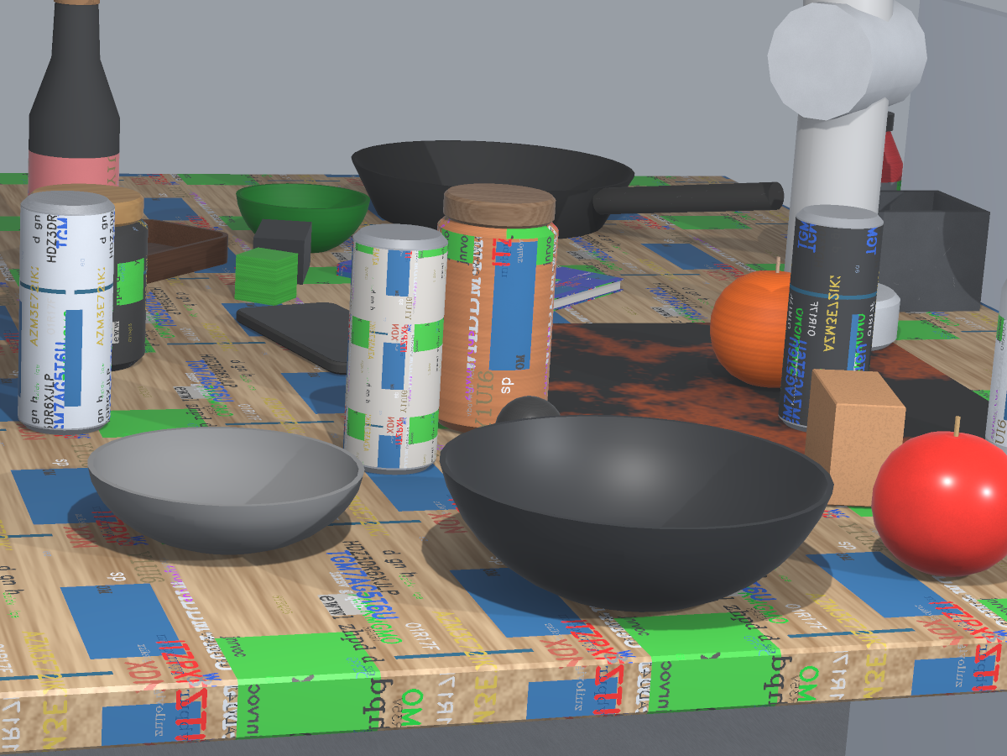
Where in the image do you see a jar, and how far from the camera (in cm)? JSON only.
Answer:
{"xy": [496, 300], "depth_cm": 151.4}

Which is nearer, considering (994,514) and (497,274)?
(994,514)

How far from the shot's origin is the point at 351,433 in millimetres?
1457

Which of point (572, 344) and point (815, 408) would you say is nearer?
point (815, 408)

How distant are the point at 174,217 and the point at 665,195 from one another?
1.321 feet

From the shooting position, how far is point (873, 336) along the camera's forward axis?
5.906ft

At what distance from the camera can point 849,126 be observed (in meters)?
1.776

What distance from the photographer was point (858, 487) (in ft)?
4.728

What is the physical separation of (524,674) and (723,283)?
862mm

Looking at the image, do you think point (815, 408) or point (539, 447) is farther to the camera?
point (815, 408)

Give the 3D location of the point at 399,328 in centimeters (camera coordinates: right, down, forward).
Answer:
(-5.7, -2.7, 143.0)

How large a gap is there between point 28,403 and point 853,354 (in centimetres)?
49.2

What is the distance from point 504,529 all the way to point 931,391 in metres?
0.562

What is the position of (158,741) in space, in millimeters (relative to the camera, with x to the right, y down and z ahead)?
(-151, 159, 1135)

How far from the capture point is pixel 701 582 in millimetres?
1220

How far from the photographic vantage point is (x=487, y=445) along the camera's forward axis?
1338mm

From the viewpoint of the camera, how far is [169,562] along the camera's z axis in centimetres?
128.8

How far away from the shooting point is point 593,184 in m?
2.254

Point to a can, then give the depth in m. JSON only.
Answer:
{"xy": [395, 347], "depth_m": 1.433}
